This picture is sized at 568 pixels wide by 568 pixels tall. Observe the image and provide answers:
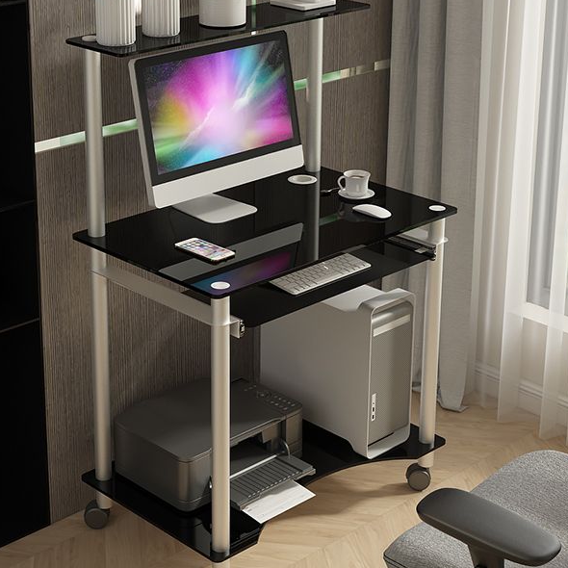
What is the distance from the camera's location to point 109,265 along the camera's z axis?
4.52m

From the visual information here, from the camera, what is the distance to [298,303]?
14.0 feet

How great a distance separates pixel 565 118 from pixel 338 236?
3.23 ft

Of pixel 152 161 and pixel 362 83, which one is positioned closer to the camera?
pixel 152 161

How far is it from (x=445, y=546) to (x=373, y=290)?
1.63 meters

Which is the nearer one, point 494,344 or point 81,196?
point 81,196

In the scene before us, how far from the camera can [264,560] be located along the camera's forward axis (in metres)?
4.50

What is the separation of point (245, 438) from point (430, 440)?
0.66 metres

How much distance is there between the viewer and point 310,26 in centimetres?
481

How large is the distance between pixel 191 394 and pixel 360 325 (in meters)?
0.55

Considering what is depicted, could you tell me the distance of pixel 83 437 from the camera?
4748 millimetres

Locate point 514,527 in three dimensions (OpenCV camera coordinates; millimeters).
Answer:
(371, 392, 2837)

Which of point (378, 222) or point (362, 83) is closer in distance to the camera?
point (378, 222)

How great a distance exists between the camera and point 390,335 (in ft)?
15.4

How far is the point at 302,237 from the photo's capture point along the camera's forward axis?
433cm

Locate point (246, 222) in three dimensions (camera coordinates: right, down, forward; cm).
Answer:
(-9, -15, 443)

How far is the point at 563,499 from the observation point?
3.48 metres

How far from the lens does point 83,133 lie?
171 inches

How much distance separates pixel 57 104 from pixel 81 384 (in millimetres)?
822

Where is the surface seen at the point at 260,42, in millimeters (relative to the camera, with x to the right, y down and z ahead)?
(-60, -610, 4456)

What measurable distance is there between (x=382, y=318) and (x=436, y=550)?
58.7 inches
